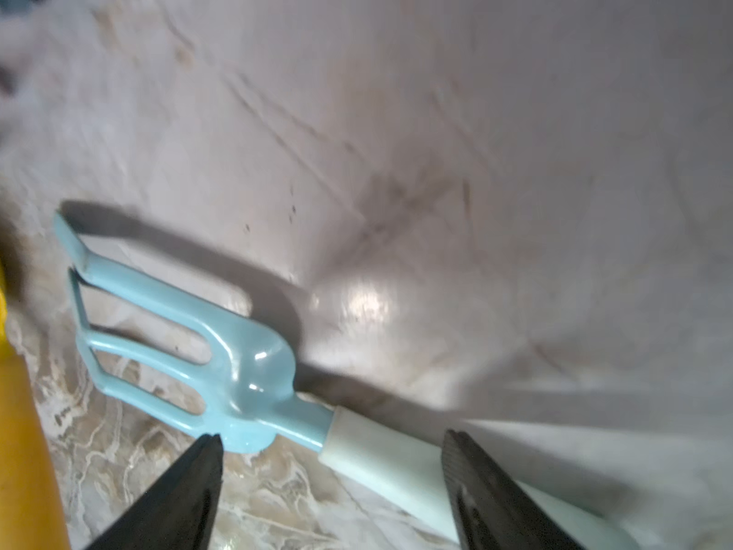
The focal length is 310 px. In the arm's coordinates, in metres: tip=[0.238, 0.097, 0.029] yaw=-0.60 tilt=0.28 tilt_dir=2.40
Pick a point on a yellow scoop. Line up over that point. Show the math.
Yellow scoop: pixel (3, 407)
Spot straight below the gripper: (351, 399)
Error right in the image: about -0.139 m
Error up in the image: about -0.014 m
Image right, in the arm's axes = (cos(yaw), sin(yaw)) = (cos(-0.60), sin(-0.60)) = (0.825, -0.565)
Image up, in the arm's axes = (-sin(yaw), cos(yaw)) = (0.565, 0.825)
Move = error right * image right + error up * image up = -0.139 * (0.825, -0.565) + (-0.014) * (0.565, 0.825) = (-0.123, 0.067) m
New position = tip + move = (0.238, 0.097) + (-0.123, 0.067) = (0.115, 0.164) m
Length of the move = sqrt((-0.123)^2 + 0.067^2) = 0.140 m
Lined up before the move (within 0.02 m)? 0.140 >= 0.02, so no
